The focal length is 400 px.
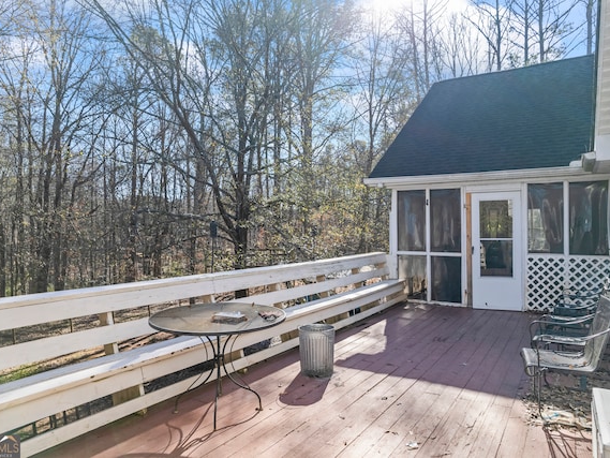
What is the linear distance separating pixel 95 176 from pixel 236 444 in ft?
34.8

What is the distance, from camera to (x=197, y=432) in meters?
2.60

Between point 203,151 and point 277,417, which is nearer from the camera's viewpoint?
point 277,417

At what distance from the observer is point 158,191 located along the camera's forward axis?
11556mm

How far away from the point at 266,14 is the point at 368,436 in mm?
7566

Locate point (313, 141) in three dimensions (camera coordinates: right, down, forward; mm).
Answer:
(218, -2292, 10416)

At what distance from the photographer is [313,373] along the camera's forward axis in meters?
3.60

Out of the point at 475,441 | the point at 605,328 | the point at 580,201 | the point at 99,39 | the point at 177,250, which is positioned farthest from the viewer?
the point at 177,250

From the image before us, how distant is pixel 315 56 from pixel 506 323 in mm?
6810

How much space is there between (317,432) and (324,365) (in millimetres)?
977

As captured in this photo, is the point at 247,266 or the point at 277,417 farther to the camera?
the point at 247,266

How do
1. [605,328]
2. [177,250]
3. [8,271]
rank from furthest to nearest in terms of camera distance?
[8,271] > [177,250] > [605,328]

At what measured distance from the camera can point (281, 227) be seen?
7940mm

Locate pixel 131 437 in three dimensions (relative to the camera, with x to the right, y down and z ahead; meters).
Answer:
(-1.11, 1.33, 2.52)

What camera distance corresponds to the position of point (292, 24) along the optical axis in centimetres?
794

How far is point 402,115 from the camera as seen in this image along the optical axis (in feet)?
45.6

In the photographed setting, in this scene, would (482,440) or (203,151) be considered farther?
(203,151)

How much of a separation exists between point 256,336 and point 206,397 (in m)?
0.82

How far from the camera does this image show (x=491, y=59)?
15623 millimetres

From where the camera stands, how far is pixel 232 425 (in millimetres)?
2711

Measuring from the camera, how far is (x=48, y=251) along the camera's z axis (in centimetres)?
1010

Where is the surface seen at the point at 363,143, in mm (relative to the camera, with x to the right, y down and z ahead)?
(2037, -2975, 13902)

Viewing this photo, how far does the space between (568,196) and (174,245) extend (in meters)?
7.10
